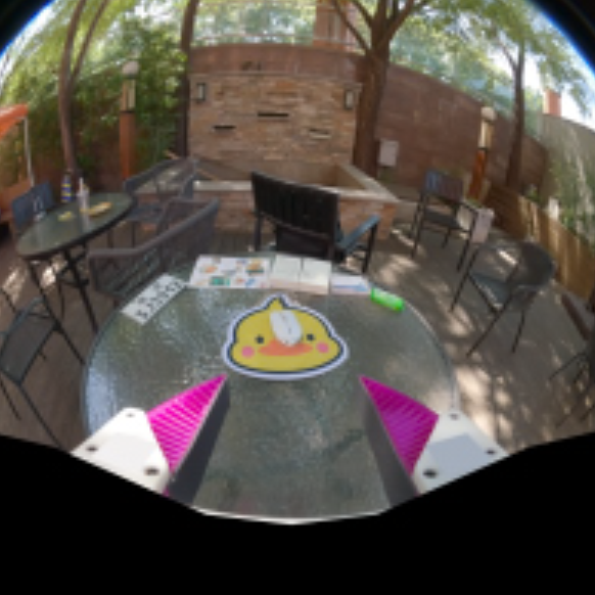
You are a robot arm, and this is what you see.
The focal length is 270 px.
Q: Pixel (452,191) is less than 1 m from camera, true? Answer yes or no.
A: no
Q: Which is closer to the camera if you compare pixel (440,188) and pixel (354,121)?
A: pixel (440,188)
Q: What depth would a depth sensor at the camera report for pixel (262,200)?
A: roughly 1.25 m
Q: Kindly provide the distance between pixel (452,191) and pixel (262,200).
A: roughly 2.32 m
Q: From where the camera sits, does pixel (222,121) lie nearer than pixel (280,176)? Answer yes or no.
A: yes
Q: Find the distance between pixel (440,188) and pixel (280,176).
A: roughly 2.48 m
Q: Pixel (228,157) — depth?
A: roughly 3.66 m
